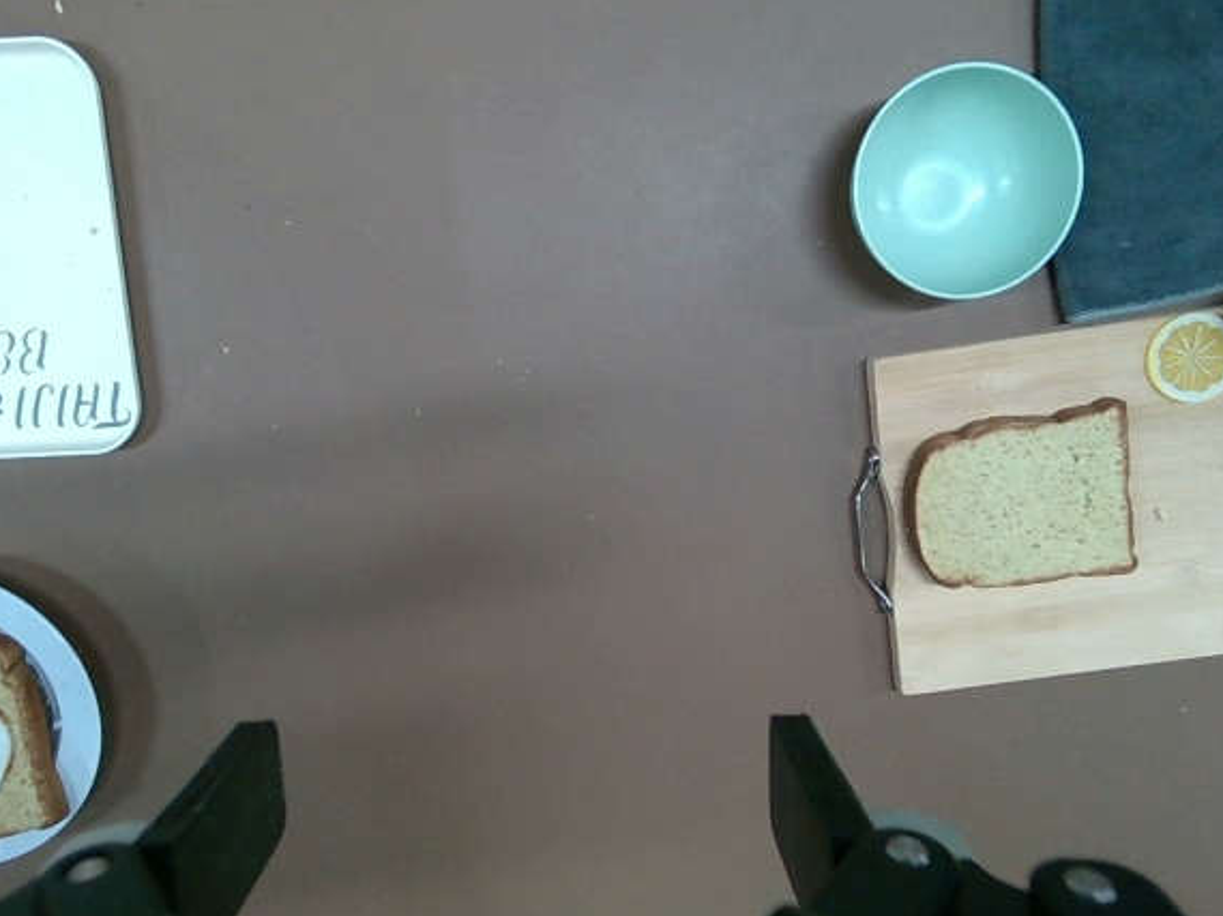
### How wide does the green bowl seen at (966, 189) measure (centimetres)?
12.8

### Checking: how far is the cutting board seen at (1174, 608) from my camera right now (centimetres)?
55.8

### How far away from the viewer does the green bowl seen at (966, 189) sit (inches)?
20.4

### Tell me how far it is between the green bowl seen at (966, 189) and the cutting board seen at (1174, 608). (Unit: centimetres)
31.9

